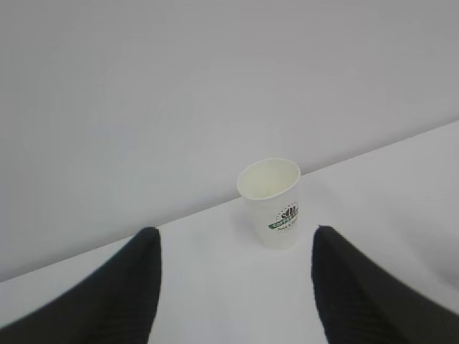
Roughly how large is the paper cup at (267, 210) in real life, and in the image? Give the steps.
Physical span ≈ 12.8 cm
Endpoints: (266, 245), (269, 159)
Apparent span = sqrt((269 - 266)^2 + (245 - 159)^2) = 86 px
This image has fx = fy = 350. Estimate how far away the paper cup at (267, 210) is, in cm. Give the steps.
Distance from the camera = focal length * physical span / apparent span = 350 * 12.8 / 86 = 52.1 cm
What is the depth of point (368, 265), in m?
0.09
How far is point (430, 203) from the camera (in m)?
0.53
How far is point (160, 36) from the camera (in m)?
0.46
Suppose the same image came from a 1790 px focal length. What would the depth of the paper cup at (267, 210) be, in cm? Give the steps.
Distance from the camera = focal length * physical span / apparent span = 1790 * 12.8 / 86 = 266.4 cm
